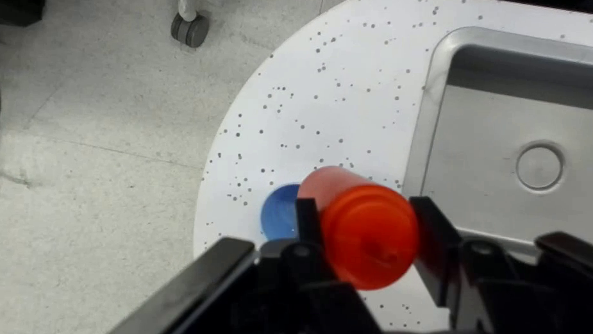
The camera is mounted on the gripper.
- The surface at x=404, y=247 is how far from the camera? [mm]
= 151
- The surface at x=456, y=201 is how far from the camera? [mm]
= 427
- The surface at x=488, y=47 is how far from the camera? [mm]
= 353
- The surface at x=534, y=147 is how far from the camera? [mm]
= 421
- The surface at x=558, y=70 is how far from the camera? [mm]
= 373
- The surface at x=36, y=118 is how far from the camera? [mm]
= 955
